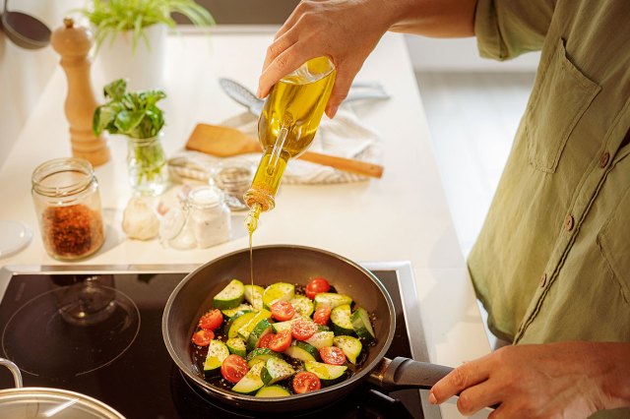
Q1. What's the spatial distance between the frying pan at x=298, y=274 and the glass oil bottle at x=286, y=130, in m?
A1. 0.20

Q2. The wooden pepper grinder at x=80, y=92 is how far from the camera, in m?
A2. 1.53

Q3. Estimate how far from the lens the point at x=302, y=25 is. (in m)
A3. 1.23

